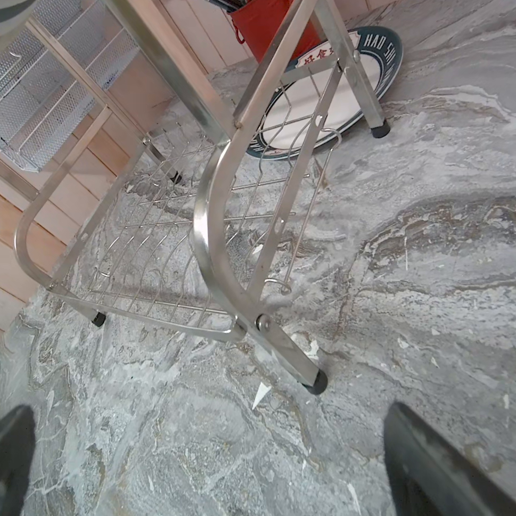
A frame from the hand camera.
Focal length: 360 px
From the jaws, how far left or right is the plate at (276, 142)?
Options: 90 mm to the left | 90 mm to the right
90 mm to the right
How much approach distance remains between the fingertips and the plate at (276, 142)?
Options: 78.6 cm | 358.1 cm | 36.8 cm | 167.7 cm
36.8 cm
